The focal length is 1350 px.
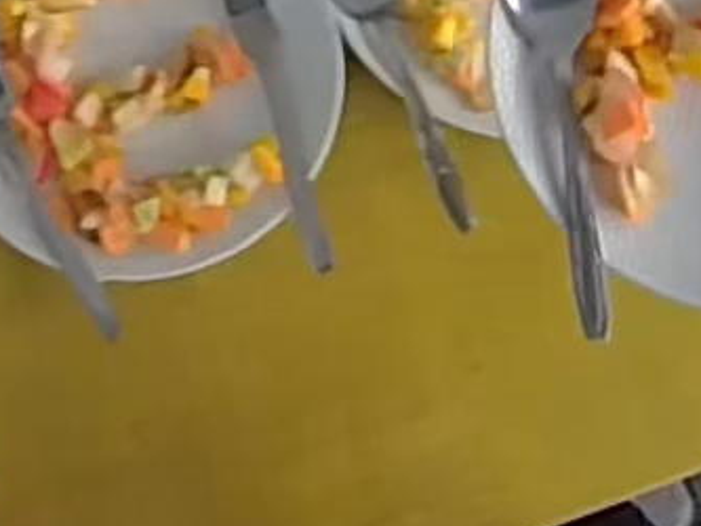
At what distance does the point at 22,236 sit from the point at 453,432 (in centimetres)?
23.3

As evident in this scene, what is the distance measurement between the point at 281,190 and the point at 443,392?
12.8 centimetres

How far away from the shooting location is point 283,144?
672 millimetres

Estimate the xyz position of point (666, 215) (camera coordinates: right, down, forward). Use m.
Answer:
(0.122, -0.019, 0.534)

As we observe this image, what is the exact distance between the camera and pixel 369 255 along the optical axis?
67.0 cm

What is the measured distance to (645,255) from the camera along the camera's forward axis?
530 millimetres

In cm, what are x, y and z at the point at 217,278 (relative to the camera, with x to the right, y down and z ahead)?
(-6.6, 0.8, 67.0)

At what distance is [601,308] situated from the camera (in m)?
0.526

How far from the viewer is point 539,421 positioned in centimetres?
67.3

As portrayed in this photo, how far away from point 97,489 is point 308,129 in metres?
0.206

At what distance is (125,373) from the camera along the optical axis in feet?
2.199

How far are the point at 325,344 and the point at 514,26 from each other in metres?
0.204

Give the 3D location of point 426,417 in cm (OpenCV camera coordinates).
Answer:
(3.7, 7.6, 67.4)

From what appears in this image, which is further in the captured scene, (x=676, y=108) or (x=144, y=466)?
(x=144, y=466)

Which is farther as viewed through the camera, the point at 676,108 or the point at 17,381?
the point at 17,381

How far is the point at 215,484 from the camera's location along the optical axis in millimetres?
671

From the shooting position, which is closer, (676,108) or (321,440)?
(676,108)

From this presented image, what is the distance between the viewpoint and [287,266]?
66.7cm

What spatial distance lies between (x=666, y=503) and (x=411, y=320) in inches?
33.93

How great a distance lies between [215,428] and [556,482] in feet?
0.557

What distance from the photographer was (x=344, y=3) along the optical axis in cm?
67.9
